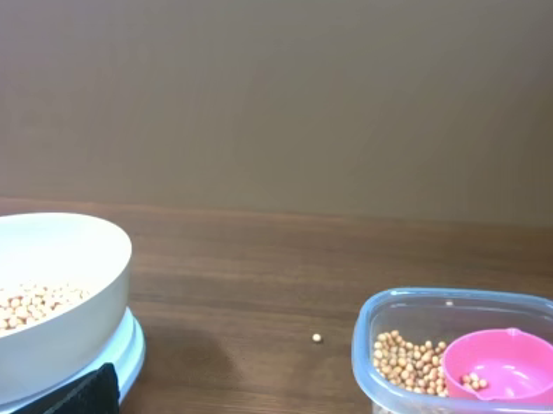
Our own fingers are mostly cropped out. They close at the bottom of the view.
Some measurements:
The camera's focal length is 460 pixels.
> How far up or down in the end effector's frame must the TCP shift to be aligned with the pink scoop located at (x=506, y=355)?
down by 0.139 metres
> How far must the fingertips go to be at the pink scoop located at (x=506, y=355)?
0.253 metres
